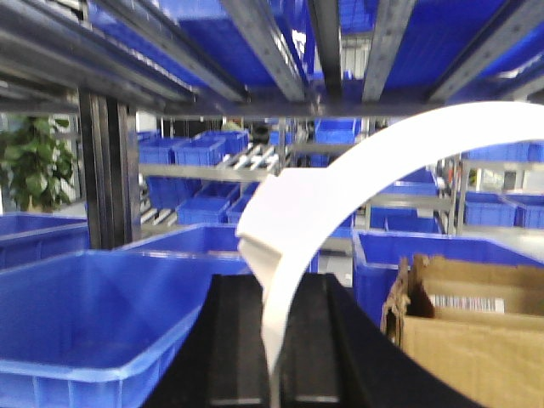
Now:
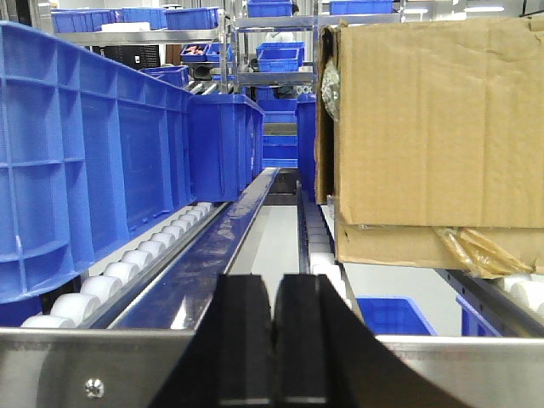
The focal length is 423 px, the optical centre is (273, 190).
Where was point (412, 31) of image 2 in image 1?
[472, 335]
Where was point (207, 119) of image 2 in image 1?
hidden
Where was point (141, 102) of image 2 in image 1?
hidden
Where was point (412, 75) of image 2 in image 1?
[472, 375]
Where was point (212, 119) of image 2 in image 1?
hidden
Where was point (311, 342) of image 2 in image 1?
on the gripper
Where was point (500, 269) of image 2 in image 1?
out of view
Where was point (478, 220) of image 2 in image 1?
out of view
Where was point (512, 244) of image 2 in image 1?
out of view
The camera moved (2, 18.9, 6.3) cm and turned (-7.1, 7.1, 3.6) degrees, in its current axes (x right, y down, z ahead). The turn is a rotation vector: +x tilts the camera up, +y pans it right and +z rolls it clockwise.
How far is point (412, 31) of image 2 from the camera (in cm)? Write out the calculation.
Match in image 1: (472, 335)
Lens distortion: small
With the camera's turn undone = (472, 335) rotated by (7.1, -7.1, -3.6) degrees = (413, 263)
Shift in y = 263 - 31 = 232 px
Pixels from centre = 263 - 190 = 73 px
Depth = (focal length * move down - pixels from centre * move ahead) / shift = (423 * 18.9 - 73 * 6.3) / 232 = (7994.7 - 459.9) / 232 = 7534.8 / 232 = 32.5 cm
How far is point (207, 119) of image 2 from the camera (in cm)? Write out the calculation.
Match in image 1: hidden, so can't triangulate
Depth: about 65.0 cm
